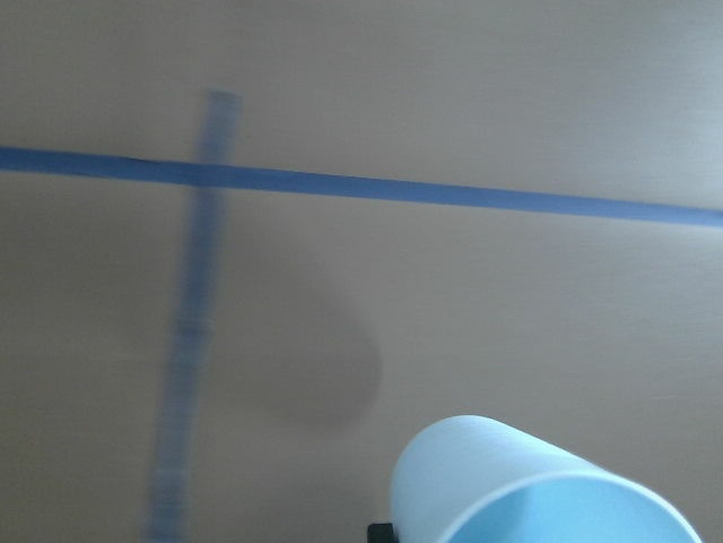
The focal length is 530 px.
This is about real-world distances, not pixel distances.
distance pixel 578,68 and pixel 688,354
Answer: ~0.16 m
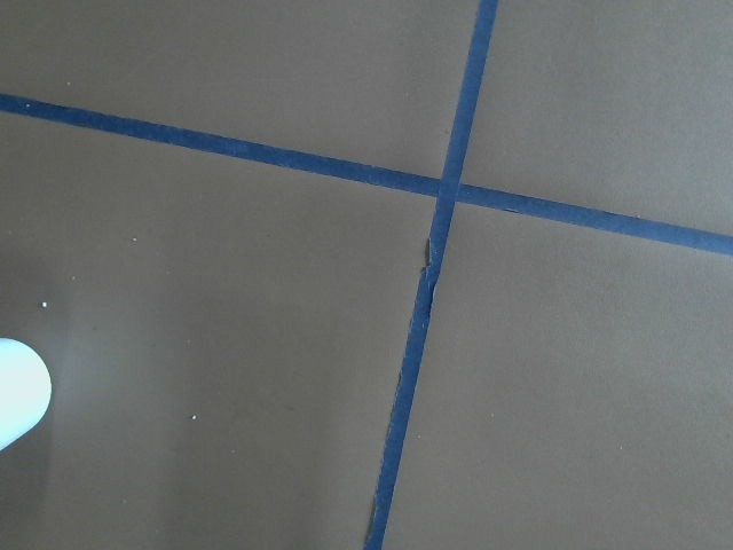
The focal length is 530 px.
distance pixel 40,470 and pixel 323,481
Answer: ~0.17 m
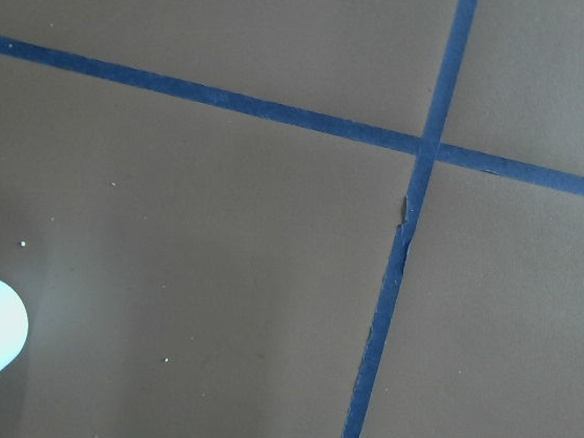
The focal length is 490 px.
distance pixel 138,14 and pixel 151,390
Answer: ~0.22 m
